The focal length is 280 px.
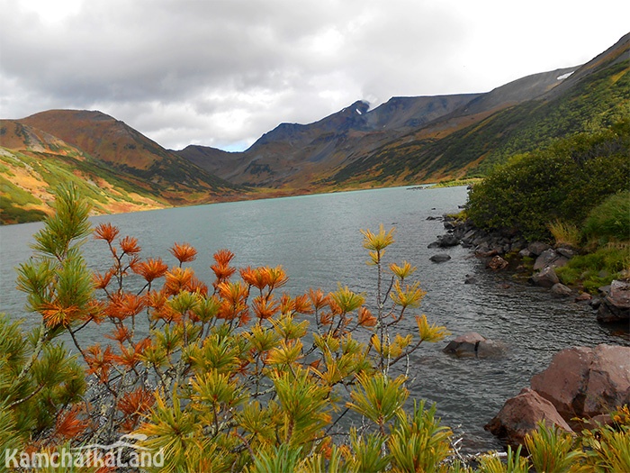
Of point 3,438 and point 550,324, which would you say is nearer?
point 3,438

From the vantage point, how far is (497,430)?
6930 mm

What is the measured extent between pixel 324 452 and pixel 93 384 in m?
4.27

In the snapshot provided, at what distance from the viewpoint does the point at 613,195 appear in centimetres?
1537

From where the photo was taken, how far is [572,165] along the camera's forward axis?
1873cm

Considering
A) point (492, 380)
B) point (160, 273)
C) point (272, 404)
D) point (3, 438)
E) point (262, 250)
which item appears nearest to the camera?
point (3, 438)

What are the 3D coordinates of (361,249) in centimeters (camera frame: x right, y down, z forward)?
(508, 138, 3112)

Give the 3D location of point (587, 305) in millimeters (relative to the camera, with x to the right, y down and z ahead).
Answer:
(12039, 3065, 12562)

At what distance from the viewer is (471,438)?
6961 mm

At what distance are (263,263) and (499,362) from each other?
21911mm

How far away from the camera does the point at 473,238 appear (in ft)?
91.2

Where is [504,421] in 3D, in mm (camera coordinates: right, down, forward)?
(4501, 4384, 6750)

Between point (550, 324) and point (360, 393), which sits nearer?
point (360, 393)

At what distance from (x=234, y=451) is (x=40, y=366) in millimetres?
1804

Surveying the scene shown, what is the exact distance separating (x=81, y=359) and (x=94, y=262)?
93.8 feet

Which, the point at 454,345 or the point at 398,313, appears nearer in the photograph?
the point at 454,345

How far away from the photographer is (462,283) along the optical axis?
18328mm

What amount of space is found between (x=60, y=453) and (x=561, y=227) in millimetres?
23278

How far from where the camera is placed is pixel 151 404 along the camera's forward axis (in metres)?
2.83

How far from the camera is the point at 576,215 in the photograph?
704 inches

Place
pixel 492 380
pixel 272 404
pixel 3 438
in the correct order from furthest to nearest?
1. pixel 492 380
2. pixel 272 404
3. pixel 3 438

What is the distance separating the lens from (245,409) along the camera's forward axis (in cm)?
219

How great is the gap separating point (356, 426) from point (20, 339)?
8.23 metres
